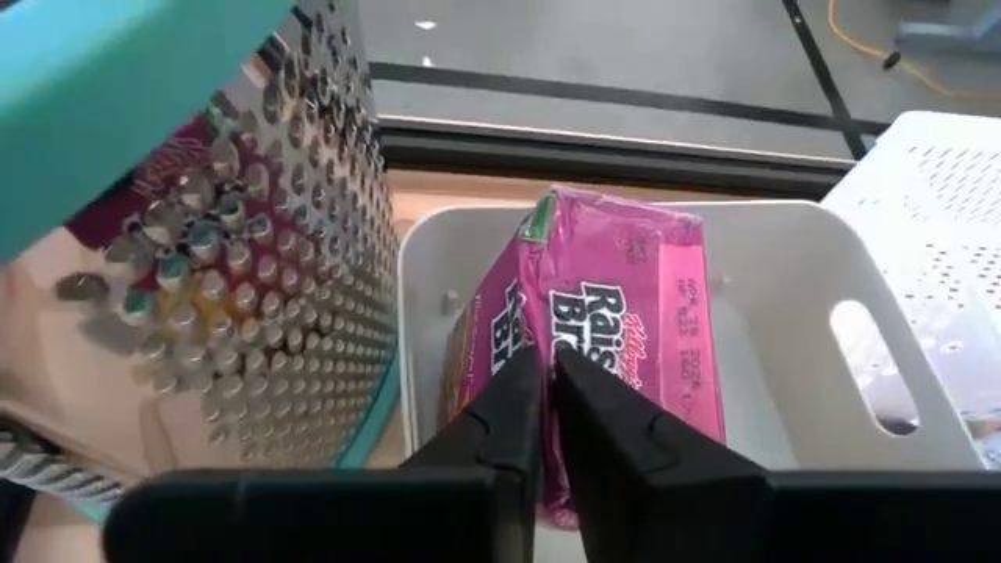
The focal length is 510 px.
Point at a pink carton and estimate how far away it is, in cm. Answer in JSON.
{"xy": [591, 288], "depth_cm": 11.2}
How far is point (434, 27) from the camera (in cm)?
159.1
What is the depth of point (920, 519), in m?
0.035
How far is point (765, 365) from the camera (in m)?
0.266
